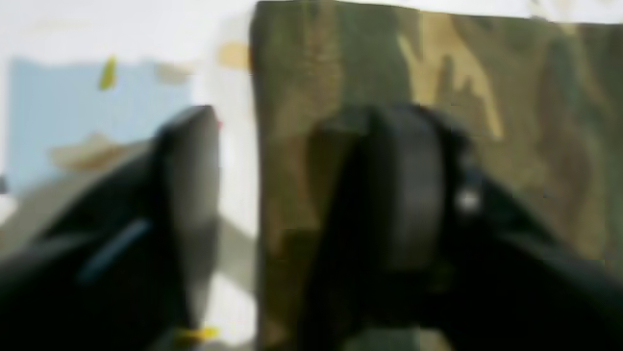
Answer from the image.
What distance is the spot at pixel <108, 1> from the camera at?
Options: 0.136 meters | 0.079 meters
0.136 meters
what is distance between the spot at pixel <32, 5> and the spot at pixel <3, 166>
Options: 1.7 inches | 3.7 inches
1.7 inches
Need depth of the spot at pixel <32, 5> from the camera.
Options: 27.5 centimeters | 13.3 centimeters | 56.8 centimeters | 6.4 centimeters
13.3 centimeters
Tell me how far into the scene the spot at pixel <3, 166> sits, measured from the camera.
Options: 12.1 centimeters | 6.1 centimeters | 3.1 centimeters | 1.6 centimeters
12.1 centimeters
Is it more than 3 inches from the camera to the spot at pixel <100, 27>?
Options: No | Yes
Yes
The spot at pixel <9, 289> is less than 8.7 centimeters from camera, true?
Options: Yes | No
Yes
